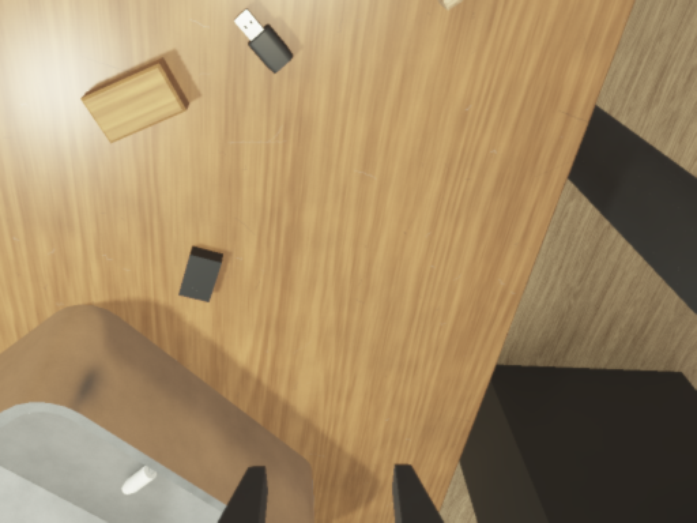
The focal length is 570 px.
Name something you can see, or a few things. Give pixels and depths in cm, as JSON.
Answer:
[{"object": "block", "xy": [136, 101], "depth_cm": 28.3}, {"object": "plug", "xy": [264, 41], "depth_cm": 27.6}, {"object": "bin", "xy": [134, 416], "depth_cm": 33.7}]

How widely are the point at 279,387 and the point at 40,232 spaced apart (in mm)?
194

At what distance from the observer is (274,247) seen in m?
0.355

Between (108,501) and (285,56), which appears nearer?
(285,56)

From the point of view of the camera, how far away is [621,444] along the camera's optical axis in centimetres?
123.2

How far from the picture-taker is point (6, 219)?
1.077 ft

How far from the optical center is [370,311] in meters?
0.391

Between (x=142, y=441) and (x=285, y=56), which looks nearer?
(x=285, y=56)

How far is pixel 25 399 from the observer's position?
0.983 ft

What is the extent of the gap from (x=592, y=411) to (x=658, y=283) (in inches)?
13.01

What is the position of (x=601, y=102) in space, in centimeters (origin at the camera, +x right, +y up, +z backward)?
(46.5, 29.2, -104.4)

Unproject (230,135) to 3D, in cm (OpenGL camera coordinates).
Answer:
(-6.5, 6.9, -31.2)

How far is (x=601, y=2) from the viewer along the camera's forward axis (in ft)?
0.953

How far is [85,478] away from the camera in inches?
18.00

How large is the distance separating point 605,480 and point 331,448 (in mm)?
909

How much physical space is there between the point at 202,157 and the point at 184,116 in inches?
0.96

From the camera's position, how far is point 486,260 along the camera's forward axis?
0.376m

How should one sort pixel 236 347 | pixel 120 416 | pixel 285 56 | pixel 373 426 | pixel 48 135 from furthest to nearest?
1. pixel 373 426
2. pixel 236 347
3. pixel 120 416
4. pixel 48 135
5. pixel 285 56
